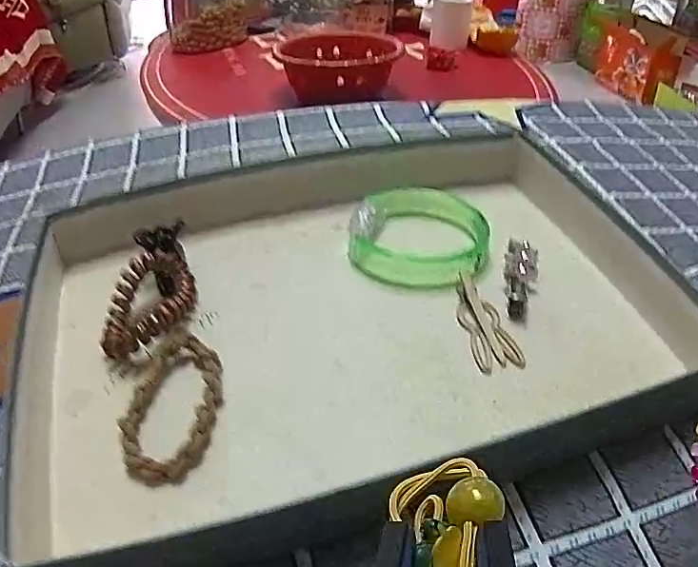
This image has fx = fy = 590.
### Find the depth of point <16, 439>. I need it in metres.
Point <16, 439> sits about 0.187 metres away.

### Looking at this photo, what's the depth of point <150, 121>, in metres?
It's about 1.895 metres away.

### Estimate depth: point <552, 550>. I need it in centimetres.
I'd estimate 17.6 centimetres.

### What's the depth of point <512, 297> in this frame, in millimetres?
I'd say 270 millimetres.

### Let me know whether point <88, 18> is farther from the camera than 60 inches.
Yep

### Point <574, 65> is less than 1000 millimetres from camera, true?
Nope

